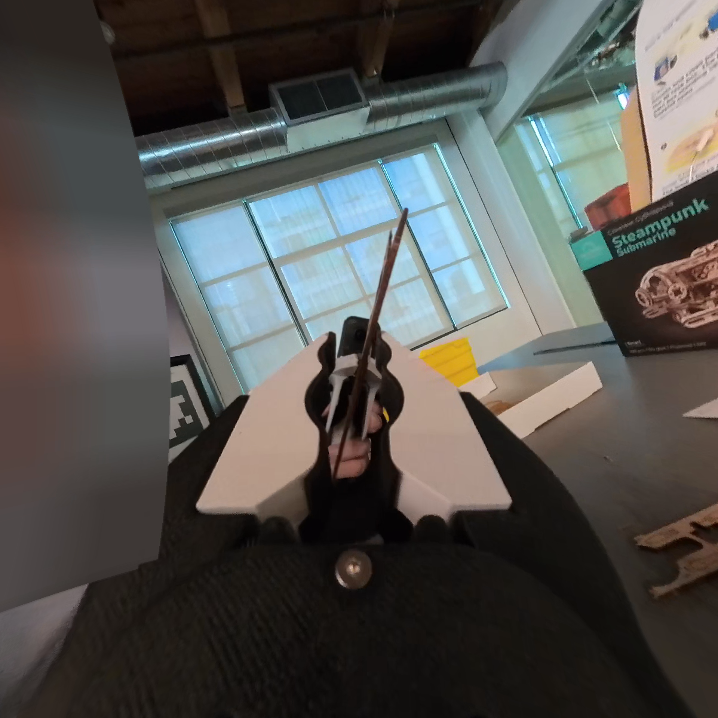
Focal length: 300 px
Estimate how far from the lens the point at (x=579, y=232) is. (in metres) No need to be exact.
The point at (x=579, y=232) sits about 3.12 m away.
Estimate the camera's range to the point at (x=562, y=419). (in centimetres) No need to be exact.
It's roughly 32 cm from the lens.
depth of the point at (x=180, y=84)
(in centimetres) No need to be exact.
It's roughly 237 cm from the lens.
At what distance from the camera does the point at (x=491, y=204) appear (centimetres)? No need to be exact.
Estimated at 337 cm.
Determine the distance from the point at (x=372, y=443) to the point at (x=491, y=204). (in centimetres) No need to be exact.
roughly 386 cm
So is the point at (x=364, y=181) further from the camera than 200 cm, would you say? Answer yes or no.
Yes.
